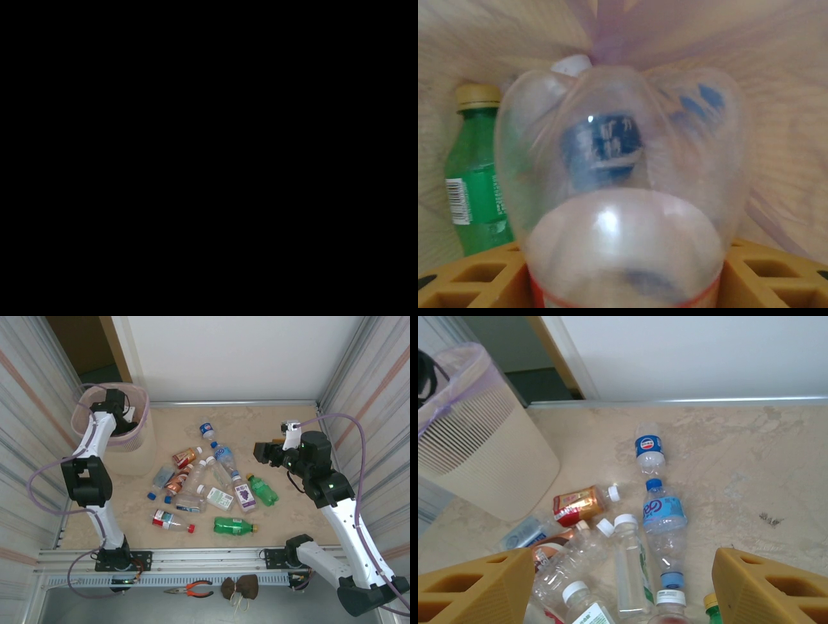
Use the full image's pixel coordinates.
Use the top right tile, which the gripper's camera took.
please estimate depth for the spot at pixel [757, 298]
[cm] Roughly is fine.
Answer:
5
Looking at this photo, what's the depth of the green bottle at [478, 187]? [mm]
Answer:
168
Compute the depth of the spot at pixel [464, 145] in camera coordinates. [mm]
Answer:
174
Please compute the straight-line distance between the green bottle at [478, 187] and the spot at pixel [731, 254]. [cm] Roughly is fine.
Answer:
16
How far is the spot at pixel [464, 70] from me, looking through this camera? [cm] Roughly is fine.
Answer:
17
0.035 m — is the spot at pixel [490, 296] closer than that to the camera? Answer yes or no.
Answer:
No
